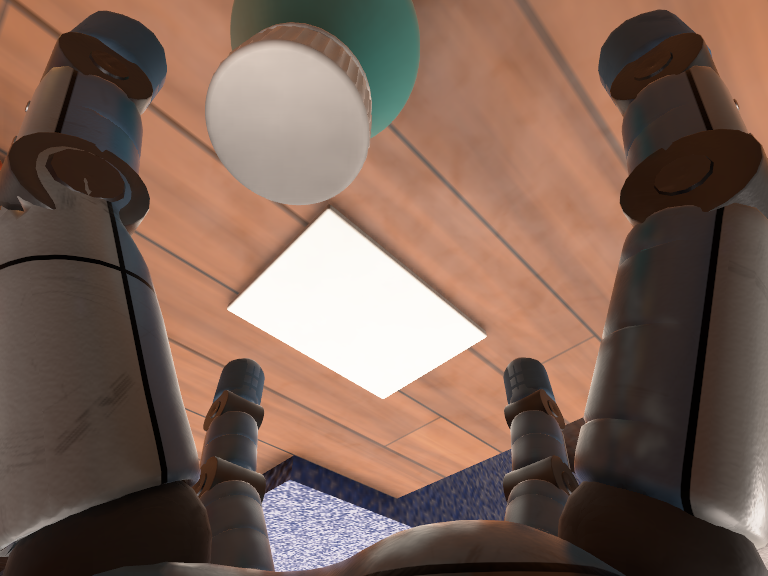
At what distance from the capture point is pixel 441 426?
45.9 cm

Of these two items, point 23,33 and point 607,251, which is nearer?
point 23,33

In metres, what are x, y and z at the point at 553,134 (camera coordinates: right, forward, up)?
(0.104, 0.249, 0.094)

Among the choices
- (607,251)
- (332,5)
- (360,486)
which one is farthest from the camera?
(360,486)

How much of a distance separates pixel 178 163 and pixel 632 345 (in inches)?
10.91

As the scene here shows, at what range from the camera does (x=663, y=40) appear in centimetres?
8.1

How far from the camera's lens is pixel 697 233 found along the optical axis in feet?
0.173

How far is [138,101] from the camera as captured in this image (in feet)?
0.261

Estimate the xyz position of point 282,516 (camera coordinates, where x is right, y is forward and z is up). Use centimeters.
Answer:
(-13.6, 54.2, -30.5)

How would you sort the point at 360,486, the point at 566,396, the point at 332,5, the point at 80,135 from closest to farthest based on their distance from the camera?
the point at 80,135, the point at 332,5, the point at 566,396, the point at 360,486

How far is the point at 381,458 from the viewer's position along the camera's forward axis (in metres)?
0.505

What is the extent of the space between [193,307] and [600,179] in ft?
1.056

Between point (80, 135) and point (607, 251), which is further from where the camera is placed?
point (607, 251)

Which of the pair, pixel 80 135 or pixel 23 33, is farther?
pixel 23 33

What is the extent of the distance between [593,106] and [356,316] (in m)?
0.218

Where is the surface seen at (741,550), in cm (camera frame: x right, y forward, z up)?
(3.4, 3.8, -2.5)

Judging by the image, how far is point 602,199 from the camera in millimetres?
277

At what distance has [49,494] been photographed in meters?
0.039

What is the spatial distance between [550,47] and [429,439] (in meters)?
0.403

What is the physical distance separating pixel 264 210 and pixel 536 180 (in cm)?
18.4

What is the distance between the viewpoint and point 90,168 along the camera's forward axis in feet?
0.196

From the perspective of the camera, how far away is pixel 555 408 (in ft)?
0.508

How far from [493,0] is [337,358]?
283mm
